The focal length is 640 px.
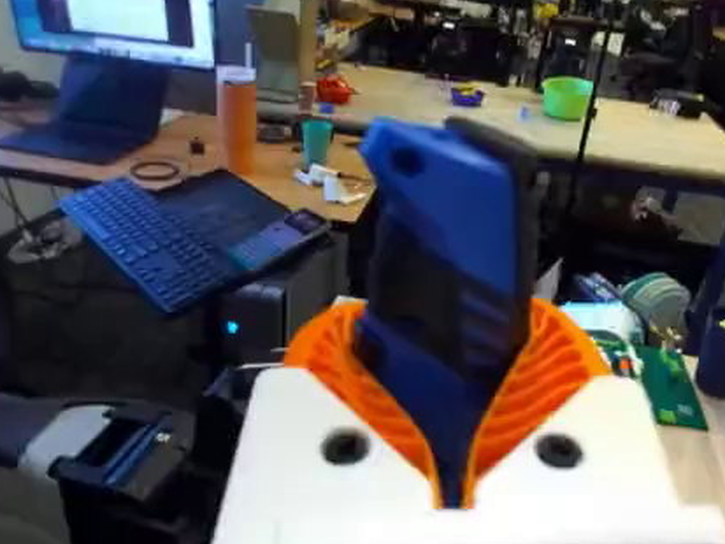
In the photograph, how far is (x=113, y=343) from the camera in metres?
2.396

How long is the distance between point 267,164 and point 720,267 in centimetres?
152.4

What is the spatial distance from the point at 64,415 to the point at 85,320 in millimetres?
2268

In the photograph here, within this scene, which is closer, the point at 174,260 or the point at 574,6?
the point at 174,260

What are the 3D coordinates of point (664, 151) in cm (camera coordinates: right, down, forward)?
(107.5, -43.0, 218.7)

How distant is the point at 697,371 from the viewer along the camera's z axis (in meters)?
0.803

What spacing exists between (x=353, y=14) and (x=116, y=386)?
3598mm

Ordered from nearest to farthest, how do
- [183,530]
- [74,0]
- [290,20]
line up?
[183,530] → [74,0] → [290,20]

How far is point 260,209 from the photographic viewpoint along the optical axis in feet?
3.863

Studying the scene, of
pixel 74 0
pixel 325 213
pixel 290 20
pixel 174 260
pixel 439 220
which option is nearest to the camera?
pixel 439 220

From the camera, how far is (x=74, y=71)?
76.42 inches

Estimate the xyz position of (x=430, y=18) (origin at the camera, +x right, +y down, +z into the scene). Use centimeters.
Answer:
(52.0, -191.8, 480.9)

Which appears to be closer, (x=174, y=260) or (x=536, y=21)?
(x=174, y=260)

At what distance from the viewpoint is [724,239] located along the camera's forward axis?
2.065 meters

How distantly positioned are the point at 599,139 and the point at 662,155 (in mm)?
233

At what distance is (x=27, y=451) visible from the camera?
0.395 m

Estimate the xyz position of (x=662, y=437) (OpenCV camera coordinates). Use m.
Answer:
(0.347, 0.193, 0.713)

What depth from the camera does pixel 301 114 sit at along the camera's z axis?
2237 millimetres

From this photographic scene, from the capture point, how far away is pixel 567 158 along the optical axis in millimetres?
2125

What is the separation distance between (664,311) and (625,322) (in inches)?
8.28

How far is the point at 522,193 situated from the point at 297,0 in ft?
7.836

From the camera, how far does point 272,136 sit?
1.946 meters
